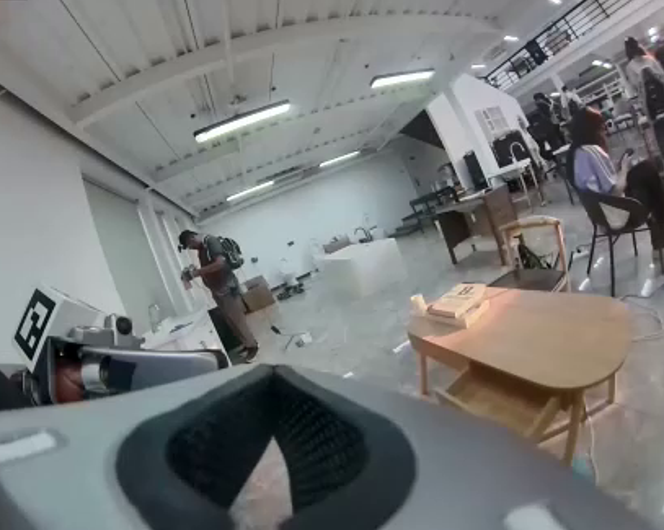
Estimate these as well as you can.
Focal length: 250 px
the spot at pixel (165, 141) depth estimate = 2.43 meters
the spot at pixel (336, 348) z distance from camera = 2.36 meters
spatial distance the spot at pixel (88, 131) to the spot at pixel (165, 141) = 1.11 meters
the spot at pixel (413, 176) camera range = 5.52 meters
